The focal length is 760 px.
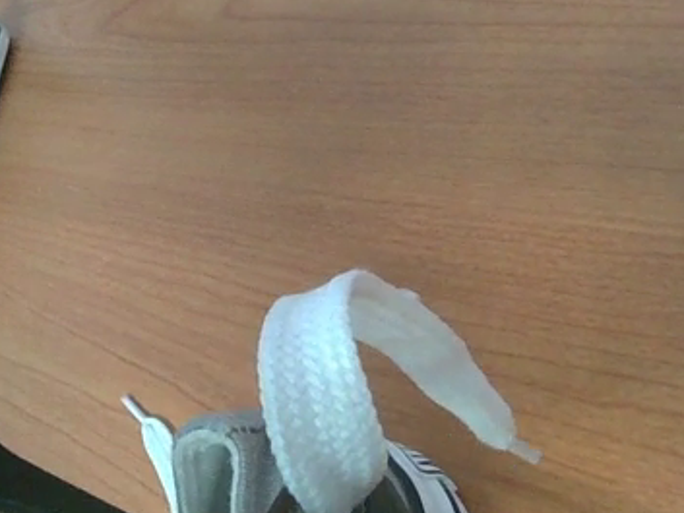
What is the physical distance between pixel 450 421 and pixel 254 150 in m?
0.142

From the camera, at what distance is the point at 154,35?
38.1 cm

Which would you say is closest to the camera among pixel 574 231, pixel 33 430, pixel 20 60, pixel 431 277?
pixel 574 231

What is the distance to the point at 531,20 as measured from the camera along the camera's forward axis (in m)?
0.242

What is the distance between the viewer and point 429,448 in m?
0.210

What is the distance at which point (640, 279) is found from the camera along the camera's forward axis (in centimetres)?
19.2

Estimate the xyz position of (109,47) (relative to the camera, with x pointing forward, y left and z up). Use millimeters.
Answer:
(405, 126, 113)

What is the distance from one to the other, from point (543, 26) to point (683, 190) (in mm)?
75

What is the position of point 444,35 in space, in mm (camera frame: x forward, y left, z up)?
(262, -35, 76)

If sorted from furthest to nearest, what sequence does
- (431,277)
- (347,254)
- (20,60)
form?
(20,60)
(347,254)
(431,277)

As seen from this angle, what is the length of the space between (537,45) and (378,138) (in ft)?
0.198

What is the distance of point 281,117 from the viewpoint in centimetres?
29.8

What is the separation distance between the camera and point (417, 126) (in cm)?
25.5

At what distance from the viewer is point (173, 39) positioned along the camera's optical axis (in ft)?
1.211

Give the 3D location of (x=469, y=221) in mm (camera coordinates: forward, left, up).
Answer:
(229, -38, 11)

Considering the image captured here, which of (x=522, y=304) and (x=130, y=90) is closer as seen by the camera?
(x=522, y=304)

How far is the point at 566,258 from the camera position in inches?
8.11

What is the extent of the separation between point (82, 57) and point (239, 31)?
13.1 cm

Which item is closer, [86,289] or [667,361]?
[667,361]

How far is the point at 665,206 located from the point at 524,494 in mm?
82

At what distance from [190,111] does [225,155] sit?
0.135 feet

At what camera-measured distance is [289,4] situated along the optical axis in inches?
12.67

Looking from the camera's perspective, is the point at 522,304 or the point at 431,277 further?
the point at 431,277
